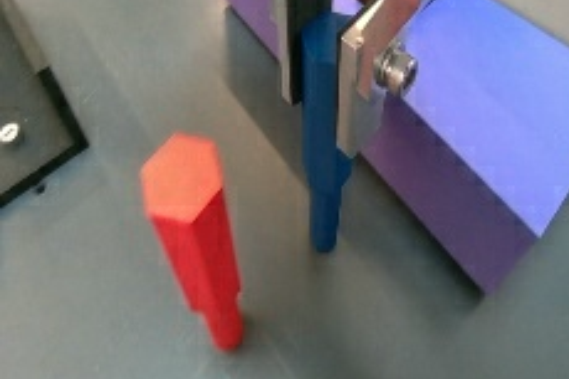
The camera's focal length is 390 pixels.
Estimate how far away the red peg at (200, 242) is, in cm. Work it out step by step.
True span: about 2.0 cm
Endpoints: (163, 249), (231, 237)
Span in the image = sqrt((231 - 163)^2 + (249 - 237)^2) = 69 px
Distance from the camera = focal length * true span / span in the image = 390 * 2.0 / 69 = 11.3 cm
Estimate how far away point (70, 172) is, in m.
0.219
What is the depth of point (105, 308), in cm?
18.8
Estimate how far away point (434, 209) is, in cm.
19.8
